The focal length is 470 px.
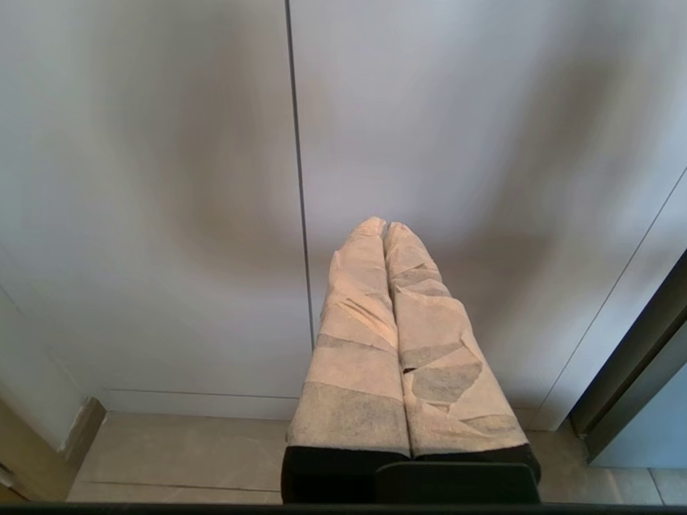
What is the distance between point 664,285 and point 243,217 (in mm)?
638

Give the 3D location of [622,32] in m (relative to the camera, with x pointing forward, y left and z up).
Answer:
(0.443, -0.265, 0.214)

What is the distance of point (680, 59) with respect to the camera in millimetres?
459

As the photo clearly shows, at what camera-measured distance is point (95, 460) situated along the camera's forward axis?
39.91 inches

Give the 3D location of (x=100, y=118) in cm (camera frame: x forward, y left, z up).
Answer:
(52.2, 27.3, 15.6)

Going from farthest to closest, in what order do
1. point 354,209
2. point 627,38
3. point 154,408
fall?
point 154,408
point 354,209
point 627,38

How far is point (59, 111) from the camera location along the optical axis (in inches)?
20.35

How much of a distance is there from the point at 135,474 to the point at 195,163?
2.538 feet

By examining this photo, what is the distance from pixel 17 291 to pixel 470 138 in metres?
0.725

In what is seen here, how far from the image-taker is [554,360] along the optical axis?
0.830 metres

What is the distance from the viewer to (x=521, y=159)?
21.44 inches

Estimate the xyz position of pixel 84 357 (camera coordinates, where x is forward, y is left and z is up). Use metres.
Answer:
(0.884, 0.497, -0.193)

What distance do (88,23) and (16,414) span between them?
682mm

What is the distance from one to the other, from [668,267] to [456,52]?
0.450m

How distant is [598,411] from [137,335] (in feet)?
2.928

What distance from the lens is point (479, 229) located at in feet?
2.045

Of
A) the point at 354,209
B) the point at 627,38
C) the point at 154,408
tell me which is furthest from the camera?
the point at 154,408

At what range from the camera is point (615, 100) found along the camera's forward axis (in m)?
0.491

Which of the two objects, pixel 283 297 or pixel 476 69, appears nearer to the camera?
pixel 476 69

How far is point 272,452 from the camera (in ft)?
3.310

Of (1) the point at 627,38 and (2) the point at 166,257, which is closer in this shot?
(1) the point at 627,38

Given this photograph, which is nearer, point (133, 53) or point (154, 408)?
point (133, 53)

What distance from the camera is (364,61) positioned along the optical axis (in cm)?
47.1
